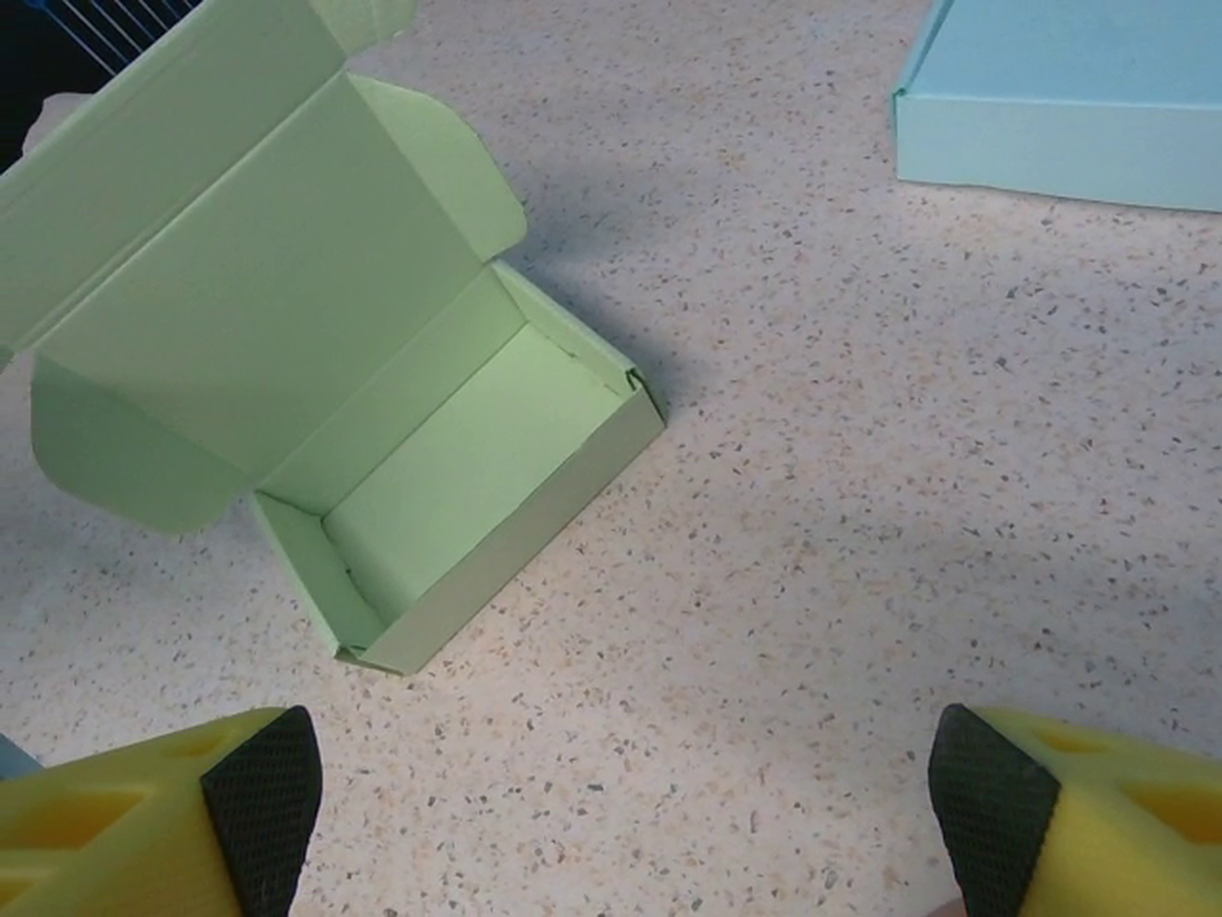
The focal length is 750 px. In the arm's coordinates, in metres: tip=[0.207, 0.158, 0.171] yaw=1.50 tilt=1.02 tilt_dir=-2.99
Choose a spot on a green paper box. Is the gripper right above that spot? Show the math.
Green paper box: at (260, 297)
Going straight down, the gripper lands at: (807, 832)
Offset right in the image ≈ -0.160 m
Offset up in the image ≈ 0.175 m
Image right, in the arm's axes = (cos(yaw), sin(yaw)) = (cos(1.50), sin(1.50)) = (0.071, 0.997)
Image up, in the arm's axes = (-sin(yaw), cos(yaw)) = (-0.997, 0.071)
Move = offset right * image right + offset up * image up = -0.160 * (0.071, 0.997) + 0.175 * (-0.997, 0.071) = (-0.186, -0.147) m
Goal = tip + move = (0.207, 0.158) + (-0.186, -0.147) = (0.021, 0.011) m
Length of the move = sqrt((-0.186)^2 + (-0.147)^2) = 0.237 m
Lined up (within 0.02 m)? 0.237 >= 0.02, so no
